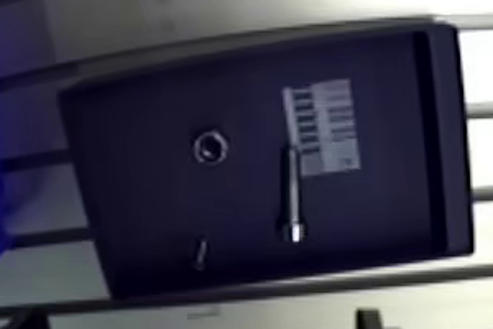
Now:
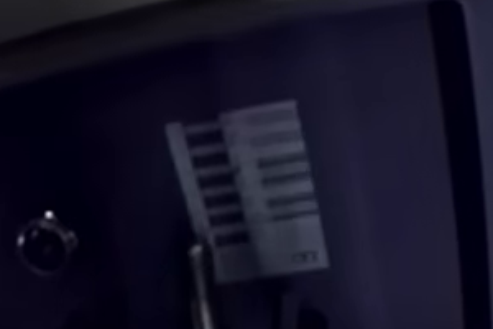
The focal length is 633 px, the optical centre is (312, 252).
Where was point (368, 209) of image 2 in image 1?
[381, 136]
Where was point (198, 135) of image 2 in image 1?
[299, 94]
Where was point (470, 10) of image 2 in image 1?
[433, 37]
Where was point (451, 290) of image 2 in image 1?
[422, 183]
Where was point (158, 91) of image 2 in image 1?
[281, 71]
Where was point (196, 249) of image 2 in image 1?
[292, 152]
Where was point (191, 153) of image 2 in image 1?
[294, 103]
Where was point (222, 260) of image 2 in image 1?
[305, 162]
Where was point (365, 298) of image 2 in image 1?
[377, 186]
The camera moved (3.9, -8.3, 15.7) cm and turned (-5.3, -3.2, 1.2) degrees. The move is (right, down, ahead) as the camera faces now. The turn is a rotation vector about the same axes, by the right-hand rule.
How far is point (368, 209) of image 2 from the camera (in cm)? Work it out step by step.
Same point in image 1: (381, 136)
Lens distortion: small
With the camera's turn undone = (381, 136) rotated by (5.3, 3.2, -1.2) degrees = (416, 71)
Shift in y = 71 − 209 = -138 px
Pixels from centre = 71 − 252 = -181 px
Depth = (focal length × move down − pixels from centre × move ahead) / shift = (633 × (-8.3) − (-181) × 15.7) / (-138) = (-5253.9 − (-2841.7)) / (-138) = -2412.2 / (-138) = 17.5 cm
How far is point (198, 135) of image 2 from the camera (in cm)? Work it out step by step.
Same point in image 1: (299, 94)
Lens distortion: small
With the camera's turn undone = (299, 94) rotated by (5.3, 3.2, -1.2) degrees = (330, 30)
Shift in x = 330 − 198 = 132 px
Pixels from centre = 330 − 312 = 18 px
Depth = (focal length × move right − pixels from centre × move ahead) / shift = (633 × 3.9 − 18 × 15.7) / 132 = (2468.7 − 282.6) / 132 = 2186.1 / 132 = 16.6 cm
